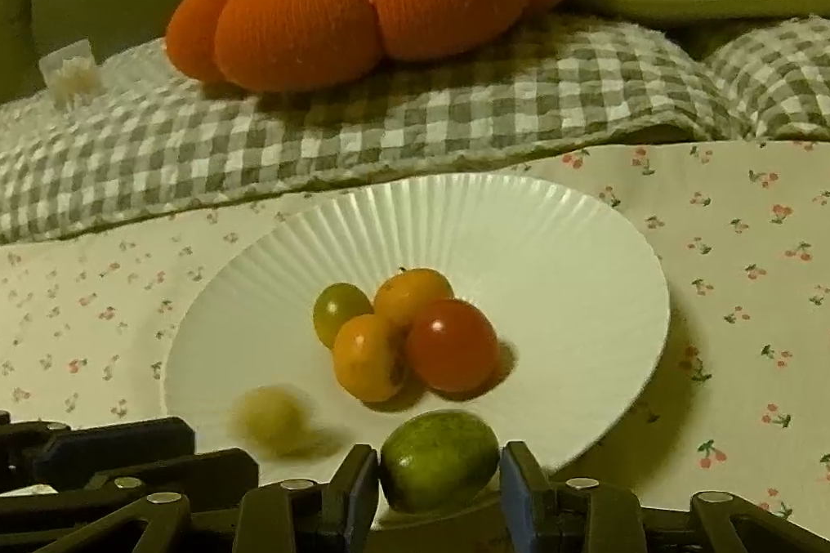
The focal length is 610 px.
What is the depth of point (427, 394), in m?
0.255
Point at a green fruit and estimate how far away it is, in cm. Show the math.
Location: (439, 460)
Endpoints: (437, 411), (443, 511)
Apparent size = √((443 - 437)² + (511 - 411)²) = 100 px
Physical size ≈ 2.4 cm
Depth = focal length · physical size / apparent size = 610 · 2.4 / 100 = 14.6 cm
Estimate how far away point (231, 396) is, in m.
0.241
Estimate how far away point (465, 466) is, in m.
0.135
